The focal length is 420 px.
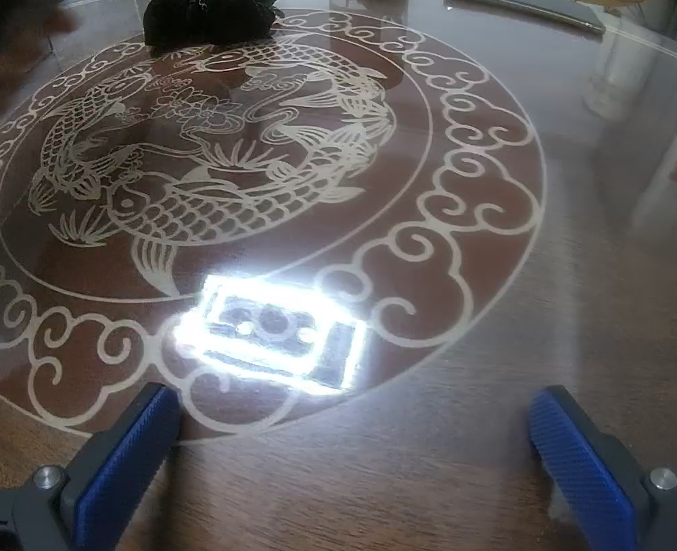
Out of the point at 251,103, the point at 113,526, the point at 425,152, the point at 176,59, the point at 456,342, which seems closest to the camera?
the point at 113,526

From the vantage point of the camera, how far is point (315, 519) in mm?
98

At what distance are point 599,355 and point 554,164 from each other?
99 millimetres

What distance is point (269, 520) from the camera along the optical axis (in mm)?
98

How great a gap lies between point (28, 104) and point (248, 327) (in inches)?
11.47

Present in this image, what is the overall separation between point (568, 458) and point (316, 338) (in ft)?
0.267

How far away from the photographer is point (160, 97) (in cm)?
22.2

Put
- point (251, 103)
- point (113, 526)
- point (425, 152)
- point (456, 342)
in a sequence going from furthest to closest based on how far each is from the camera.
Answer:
point (251, 103)
point (425, 152)
point (456, 342)
point (113, 526)

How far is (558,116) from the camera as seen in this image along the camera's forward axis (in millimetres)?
201

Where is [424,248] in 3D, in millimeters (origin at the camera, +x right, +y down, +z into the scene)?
(31, -10, 148)

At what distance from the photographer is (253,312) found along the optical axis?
0.135 metres

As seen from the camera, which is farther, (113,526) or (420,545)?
(420,545)

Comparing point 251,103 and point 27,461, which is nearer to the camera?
point 27,461

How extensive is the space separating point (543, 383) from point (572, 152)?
0.423ft

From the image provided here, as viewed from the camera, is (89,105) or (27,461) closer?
(27,461)

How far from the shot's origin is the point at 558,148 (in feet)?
0.600

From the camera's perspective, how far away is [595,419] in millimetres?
108

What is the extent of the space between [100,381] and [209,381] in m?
0.041

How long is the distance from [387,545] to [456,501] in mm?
22

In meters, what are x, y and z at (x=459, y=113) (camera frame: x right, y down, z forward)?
(0.062, -0.084, 0.199)

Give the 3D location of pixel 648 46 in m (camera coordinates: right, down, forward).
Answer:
(0.326, -0.242, 0.298)

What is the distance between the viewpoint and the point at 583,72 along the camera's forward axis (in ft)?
0.784

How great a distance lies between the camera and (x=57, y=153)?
198 millimetres
